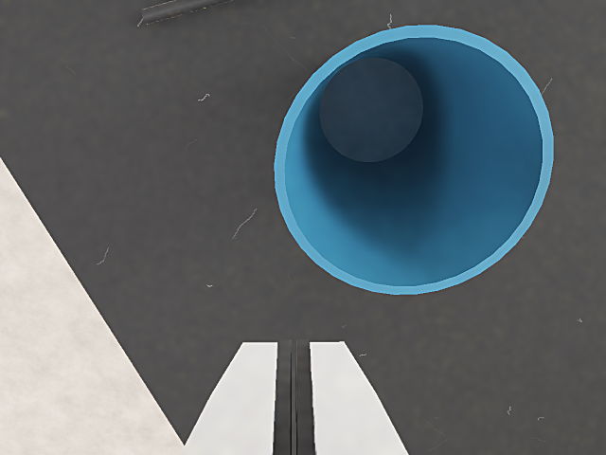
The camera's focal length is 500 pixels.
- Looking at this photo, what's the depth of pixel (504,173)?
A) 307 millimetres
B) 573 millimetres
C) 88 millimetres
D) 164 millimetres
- D) 164 millimetres
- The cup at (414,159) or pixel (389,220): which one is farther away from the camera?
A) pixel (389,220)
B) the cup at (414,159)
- B) the cup at (414,159)
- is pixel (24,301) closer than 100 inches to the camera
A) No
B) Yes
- B) Yes
